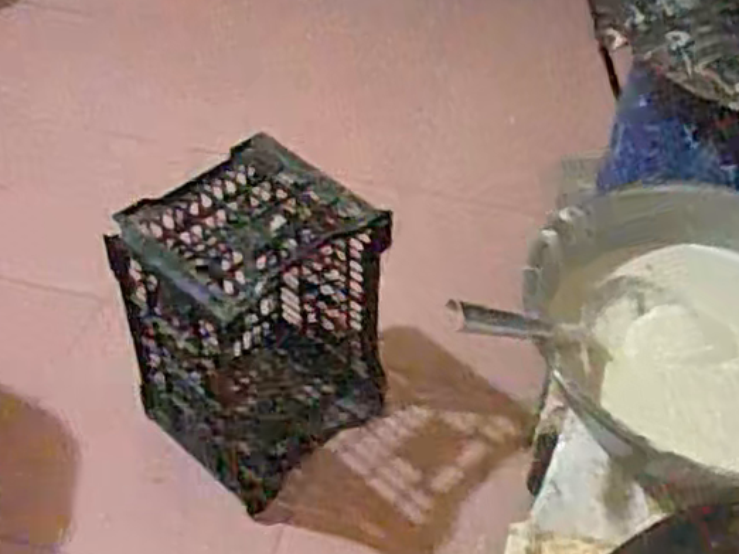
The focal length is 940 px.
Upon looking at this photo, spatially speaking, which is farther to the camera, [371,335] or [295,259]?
[371,335]

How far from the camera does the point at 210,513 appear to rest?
153.0cm

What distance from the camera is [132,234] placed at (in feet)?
4.428

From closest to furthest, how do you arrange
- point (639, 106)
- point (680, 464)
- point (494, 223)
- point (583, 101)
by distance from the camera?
point (680, 464)
point (639, 106)
point (583, 101)
point (494, 223)

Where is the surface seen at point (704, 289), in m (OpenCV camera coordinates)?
(0.358, 0.012, 1.026)

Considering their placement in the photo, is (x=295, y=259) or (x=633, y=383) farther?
(x=295, y=259)

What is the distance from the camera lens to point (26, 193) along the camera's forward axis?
5.959ft

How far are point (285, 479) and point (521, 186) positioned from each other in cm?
64.5

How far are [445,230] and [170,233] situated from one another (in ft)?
1.874

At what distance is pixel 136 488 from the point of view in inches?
60.90

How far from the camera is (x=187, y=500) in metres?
1.540

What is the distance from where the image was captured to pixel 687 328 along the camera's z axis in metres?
1.011

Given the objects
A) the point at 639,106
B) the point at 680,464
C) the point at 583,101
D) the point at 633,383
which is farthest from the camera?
the point at 583,101

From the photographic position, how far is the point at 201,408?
1.536 metres

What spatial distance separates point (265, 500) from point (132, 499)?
21.5 cm

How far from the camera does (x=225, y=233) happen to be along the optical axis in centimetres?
137.6

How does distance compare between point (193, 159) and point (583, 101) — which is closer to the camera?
point (583, 101)

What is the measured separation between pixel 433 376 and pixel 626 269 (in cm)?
72.6

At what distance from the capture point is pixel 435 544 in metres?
1.484

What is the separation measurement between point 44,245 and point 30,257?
0.035m

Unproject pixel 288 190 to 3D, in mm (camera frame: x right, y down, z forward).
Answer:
(-124, -132, 1414)

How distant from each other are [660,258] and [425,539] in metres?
0.661

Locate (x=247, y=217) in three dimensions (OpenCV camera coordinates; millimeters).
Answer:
(-183, -89, 1390)
